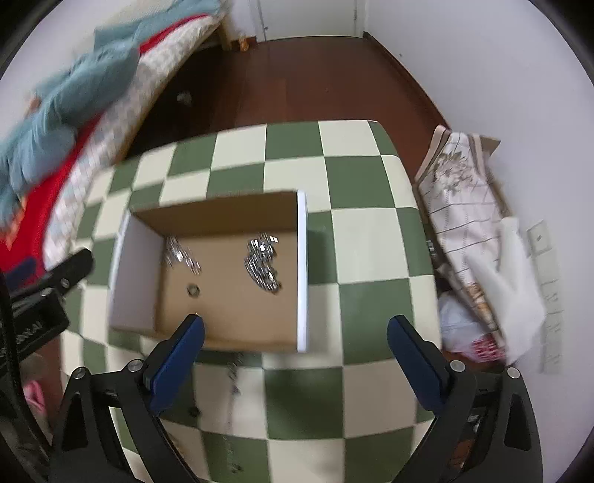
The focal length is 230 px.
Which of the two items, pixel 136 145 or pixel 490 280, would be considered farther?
pixel 136 145

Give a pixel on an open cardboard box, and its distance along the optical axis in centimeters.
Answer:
[303,268], 15.3 centimeters

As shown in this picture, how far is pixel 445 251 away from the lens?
0.485 m

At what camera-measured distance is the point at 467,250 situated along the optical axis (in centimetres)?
44.6

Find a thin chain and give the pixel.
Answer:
[234,368]

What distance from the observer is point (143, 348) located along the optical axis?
210 millimetres

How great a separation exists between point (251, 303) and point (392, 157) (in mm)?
250

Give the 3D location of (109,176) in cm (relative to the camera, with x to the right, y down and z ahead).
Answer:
(-35.8, -14.5, 31.3)

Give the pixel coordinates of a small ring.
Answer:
(194, 290)

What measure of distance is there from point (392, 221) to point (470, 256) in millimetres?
380

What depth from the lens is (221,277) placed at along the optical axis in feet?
0.754

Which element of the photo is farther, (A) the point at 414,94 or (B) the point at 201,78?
(B) the point at 201,78

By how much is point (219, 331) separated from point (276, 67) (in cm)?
157.4

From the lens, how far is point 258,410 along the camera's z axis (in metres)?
0.184

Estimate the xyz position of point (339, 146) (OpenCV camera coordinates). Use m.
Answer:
(0.059, -0.139, 0.275)

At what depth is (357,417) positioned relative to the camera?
0.571 feet

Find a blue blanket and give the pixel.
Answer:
[56, 112]

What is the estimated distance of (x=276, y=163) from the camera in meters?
0.273

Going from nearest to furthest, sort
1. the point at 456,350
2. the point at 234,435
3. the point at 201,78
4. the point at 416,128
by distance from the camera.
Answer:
the point at 234,435
the point at 456,350
the point at 416,128
the point at 201,78

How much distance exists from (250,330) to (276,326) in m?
0.025

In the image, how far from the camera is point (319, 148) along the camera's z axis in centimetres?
27.7

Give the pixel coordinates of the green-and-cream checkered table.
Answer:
(371, 242)
